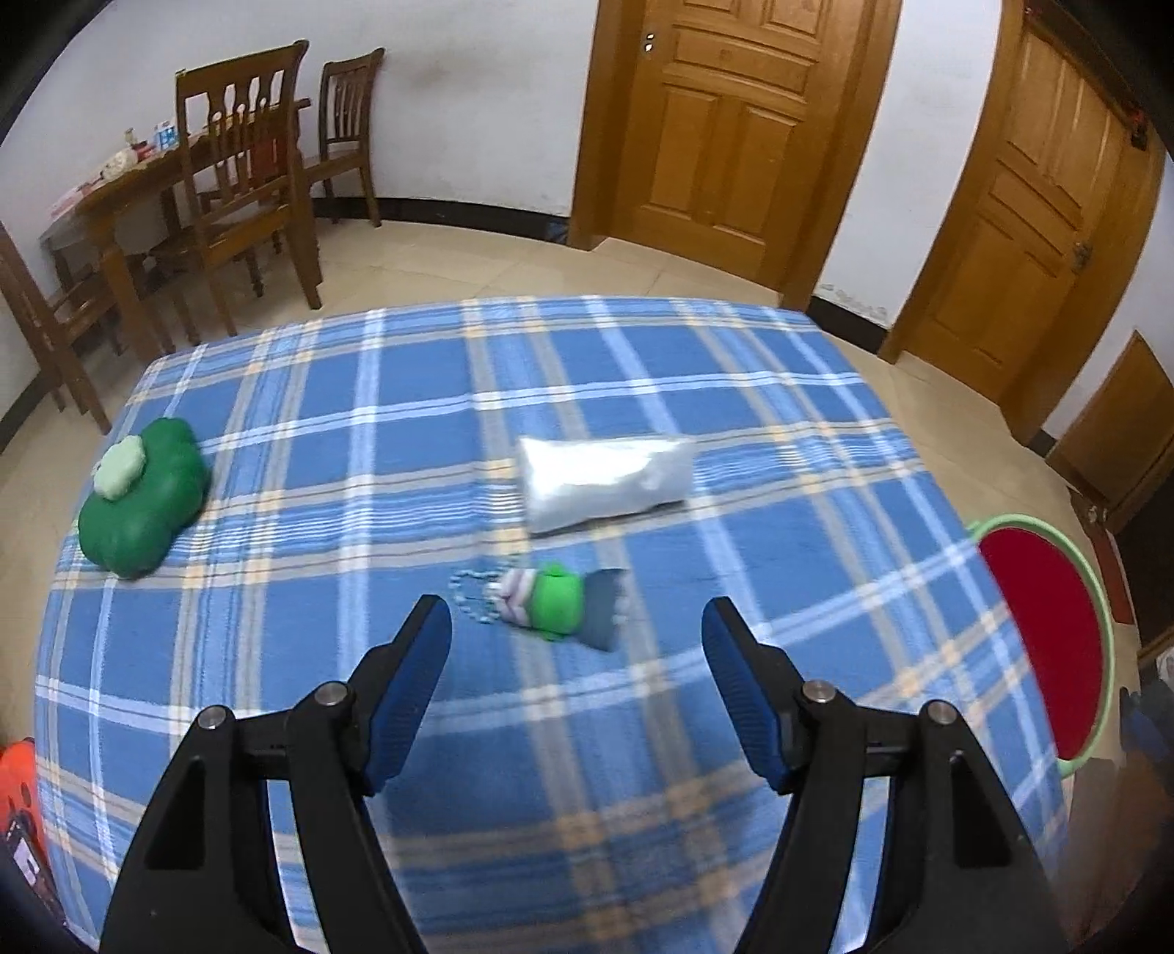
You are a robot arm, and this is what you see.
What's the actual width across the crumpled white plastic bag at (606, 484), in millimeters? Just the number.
32
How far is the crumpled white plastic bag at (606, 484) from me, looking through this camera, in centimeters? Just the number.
17.2
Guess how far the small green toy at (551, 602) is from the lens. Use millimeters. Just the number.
146
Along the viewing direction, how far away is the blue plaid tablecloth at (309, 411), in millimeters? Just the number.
212
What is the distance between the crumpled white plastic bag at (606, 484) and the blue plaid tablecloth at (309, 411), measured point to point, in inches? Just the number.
6.6
